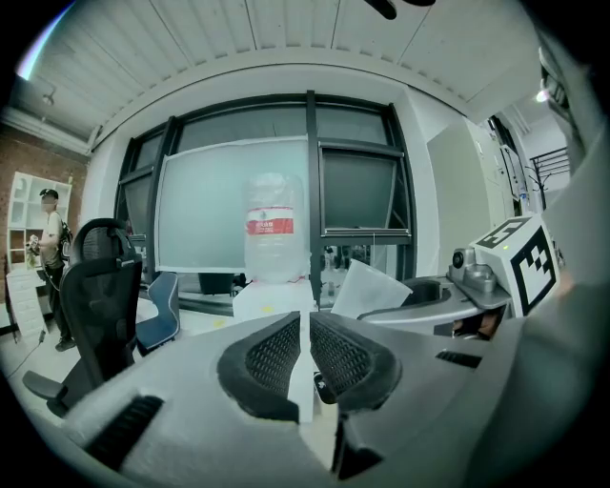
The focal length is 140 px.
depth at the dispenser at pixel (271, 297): 49.0 centimetres.
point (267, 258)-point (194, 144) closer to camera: Point (267, 258).
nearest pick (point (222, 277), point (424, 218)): Point (424, 218).
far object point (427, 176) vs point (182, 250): Point (182, 250).
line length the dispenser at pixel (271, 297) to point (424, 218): 131.8 centimetres.
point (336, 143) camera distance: 109.4 centimetres.
